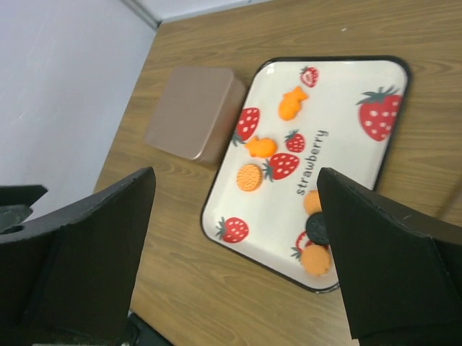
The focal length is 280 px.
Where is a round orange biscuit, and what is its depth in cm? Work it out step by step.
Position in the image: (249, 179)
Edges: (249, 163), (249, 191)
Apparent span = 191 - 163 = 28 px
Real span ~ 5.3 cm
Depth = focal length * real span / apparent span = 280 * 5.3 / 28 = 53.0 cm
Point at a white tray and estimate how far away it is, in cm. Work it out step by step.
Position in the image: (328, 122)
Edges: (263, 265), (341, 58)
Apparent span = sqrt((341 - 263)**2 + (265 - 58)**2) = 221 px
Real span ~ 39.0 cm
Depth = focal length * real span / apparent span = 280 * 39.0 / 221 = 49.4 cm
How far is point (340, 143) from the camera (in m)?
0.455
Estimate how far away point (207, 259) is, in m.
0.506
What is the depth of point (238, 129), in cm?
56.8
